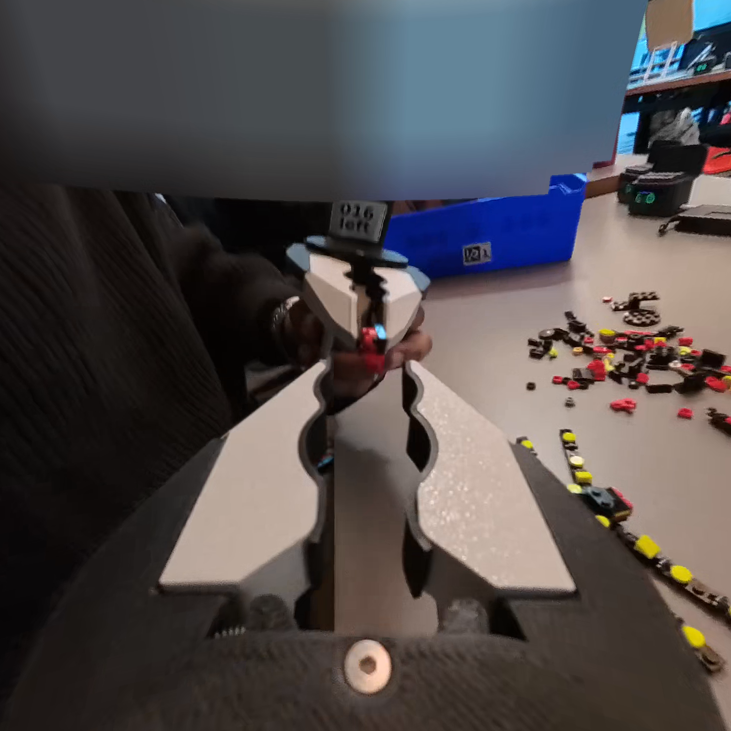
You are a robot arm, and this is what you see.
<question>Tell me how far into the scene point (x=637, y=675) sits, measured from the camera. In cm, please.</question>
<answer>4.9 cm.</answer>
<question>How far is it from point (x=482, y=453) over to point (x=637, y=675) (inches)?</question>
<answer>Around 1.8 in.</answer>
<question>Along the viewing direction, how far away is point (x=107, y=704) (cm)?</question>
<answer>The camera is 4.6 cm from point (x=107, y=704).</answer>
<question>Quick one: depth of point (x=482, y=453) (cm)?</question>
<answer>The depth is 8.9 cm.</answer>
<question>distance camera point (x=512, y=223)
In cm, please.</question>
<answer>Approximately 55.9 cm.</answer>
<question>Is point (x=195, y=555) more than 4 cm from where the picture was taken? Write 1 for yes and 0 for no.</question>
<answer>1</answer>
